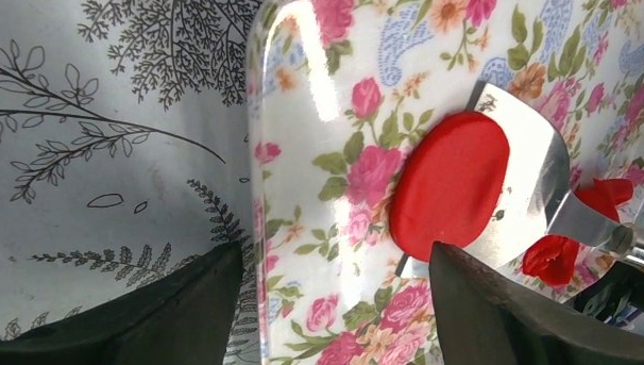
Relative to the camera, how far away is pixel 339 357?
0.21 m

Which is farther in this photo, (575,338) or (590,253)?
(590,253)

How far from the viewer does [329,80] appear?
0.14 m

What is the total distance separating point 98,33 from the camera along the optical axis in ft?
0.34

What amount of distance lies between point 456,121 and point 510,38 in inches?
1.55

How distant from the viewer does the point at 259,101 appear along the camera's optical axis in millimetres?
132

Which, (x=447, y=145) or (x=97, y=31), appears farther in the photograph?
(x=447, y=145)

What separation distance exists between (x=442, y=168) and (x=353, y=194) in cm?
3.9

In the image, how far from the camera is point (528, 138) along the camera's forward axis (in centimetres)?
20.1

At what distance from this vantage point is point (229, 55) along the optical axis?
0.12 m

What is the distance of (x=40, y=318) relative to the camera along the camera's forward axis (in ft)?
0.41

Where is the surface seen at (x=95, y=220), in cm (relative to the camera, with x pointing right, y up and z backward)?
(-6.0, -1.0, -12.2)

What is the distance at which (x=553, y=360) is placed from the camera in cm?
6.2

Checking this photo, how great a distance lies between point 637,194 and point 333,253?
252mm

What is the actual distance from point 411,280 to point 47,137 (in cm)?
16.0

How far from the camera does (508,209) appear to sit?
21.8 centimetres

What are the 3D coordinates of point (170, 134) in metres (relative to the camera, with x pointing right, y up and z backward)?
(-0.040, 0.013, -0.124)

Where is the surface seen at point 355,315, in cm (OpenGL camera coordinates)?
(1.5, -5.9, -20.1)

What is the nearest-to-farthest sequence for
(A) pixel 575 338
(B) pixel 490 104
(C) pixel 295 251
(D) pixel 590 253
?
(A) pixel 575 338 → (C) pixel 295 251 → (B) pixel 490 104 → (D) pixel 590 253

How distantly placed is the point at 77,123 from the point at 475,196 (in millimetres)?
153

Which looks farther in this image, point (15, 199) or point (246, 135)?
point (246, 135)

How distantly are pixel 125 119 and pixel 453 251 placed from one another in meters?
0.09

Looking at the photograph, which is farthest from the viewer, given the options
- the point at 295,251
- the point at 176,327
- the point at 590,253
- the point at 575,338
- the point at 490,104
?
the point at 590,253
